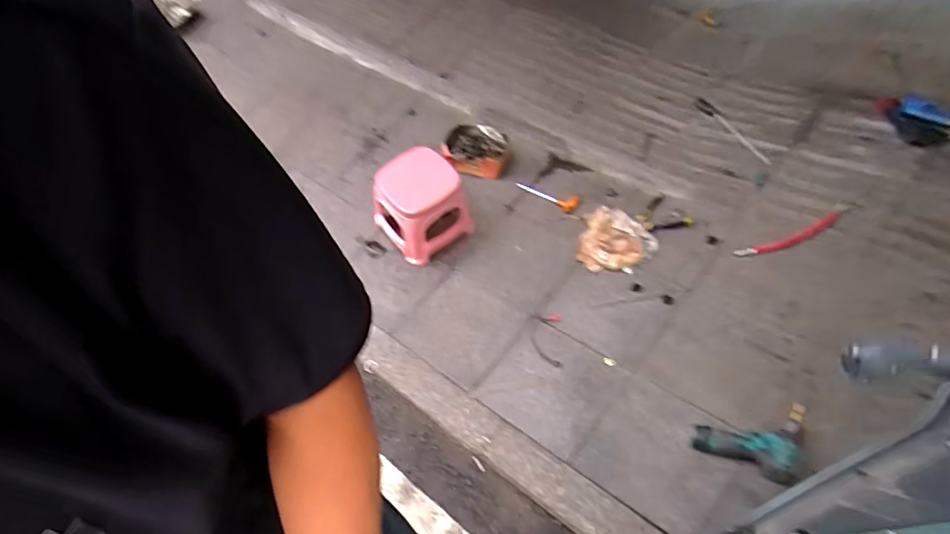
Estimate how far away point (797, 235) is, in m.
1.33
